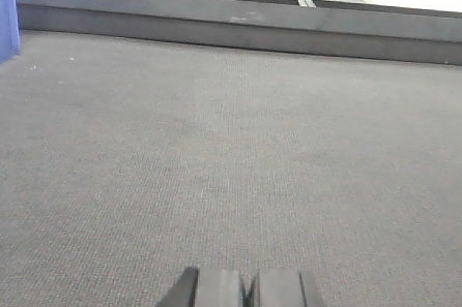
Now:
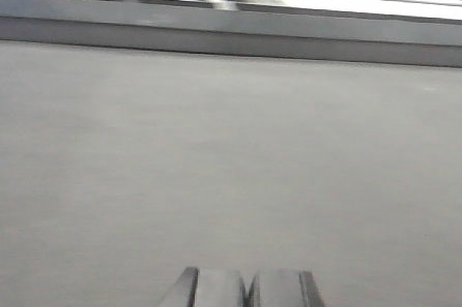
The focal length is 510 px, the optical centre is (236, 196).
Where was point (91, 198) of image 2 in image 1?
[201, 210]
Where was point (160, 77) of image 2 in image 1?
[253, 77]
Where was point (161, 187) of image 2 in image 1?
[271, 201]
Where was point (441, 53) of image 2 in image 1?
out of view
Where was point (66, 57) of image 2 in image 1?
[158, 54]
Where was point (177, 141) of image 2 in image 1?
[281, 148]
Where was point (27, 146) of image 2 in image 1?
[130, 148]
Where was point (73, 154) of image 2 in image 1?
[176, 159]
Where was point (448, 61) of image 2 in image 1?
out of view
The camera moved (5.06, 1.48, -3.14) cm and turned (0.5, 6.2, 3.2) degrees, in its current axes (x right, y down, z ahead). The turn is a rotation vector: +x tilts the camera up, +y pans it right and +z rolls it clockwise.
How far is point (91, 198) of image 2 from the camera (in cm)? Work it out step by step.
Same point in image 1: (201, 210)
Lens distortion: small
Without the rotation = (201, 210) rotated by (-0.5, -6.2, -3.2) degrees = (146, 218)
Disparity in x = 146 − 91 = 55 px
Pixels from centre = 146 − 236 = -90 px
Depth = (focal length × move right − pixels from centre × move ahead) ÷ disparity = (510 × 5.06 − (-90) × (-3.14)) ÷ 55 = (2580.6 − 282.6) ÷ 55 = 2298 ÷ 55 = 41.8 cm
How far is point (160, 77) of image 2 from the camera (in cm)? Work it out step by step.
Same point in image 1: (253, 77)
Lens distortion: small
Without the rotation = (253, 77) rotated by (-0.5, -6.2, -3.2) degrees = (191, 82)
Disparity in x = 191 − 160 = 31 px
Pixels from centre = 191 − 236 = -45 px
Depth = (focal length × move right − pixels from centre × move ahead) ÷ disparity = (510 × 5.06 − (-45) × (-3.14)) ÷ 31 = (2580.6 − 141.3) ÷ 31 = 2439.3 ÷ 31 = 78.7 cm
